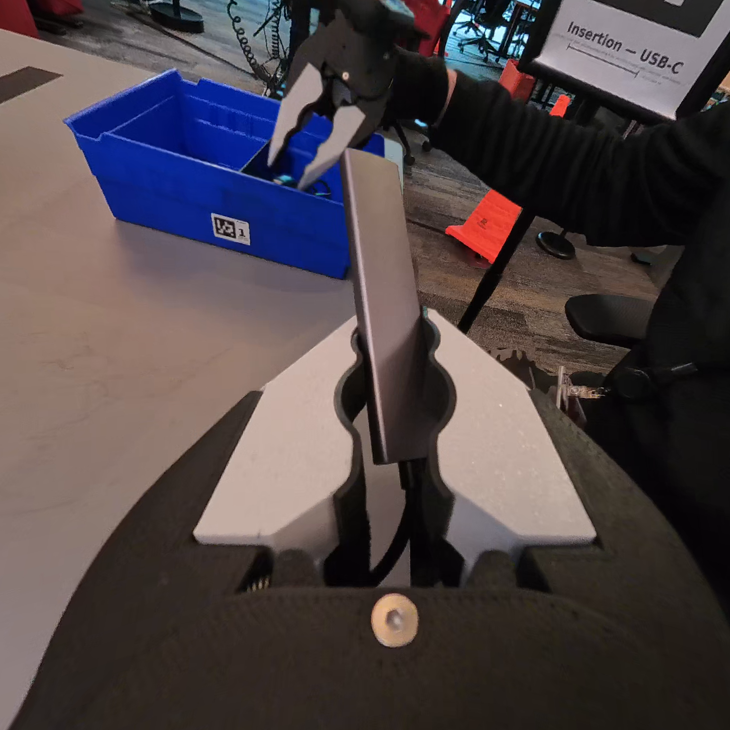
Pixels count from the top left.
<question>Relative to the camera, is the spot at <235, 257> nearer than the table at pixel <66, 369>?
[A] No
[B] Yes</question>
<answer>[A]</answer>
